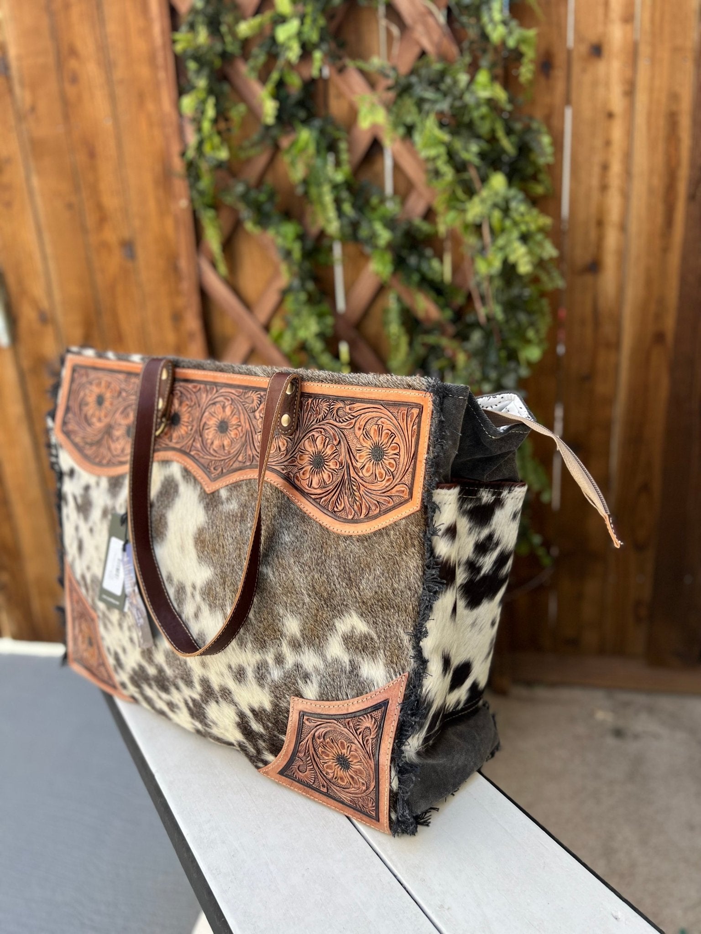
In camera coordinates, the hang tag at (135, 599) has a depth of 815 millimeters.
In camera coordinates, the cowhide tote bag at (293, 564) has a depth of 689 millimeters.
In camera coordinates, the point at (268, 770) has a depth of 743 millimeters.
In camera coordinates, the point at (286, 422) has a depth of 691 millimeters.
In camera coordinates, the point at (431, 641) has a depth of 634 millimeters.
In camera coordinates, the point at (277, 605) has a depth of 700 millimeters.
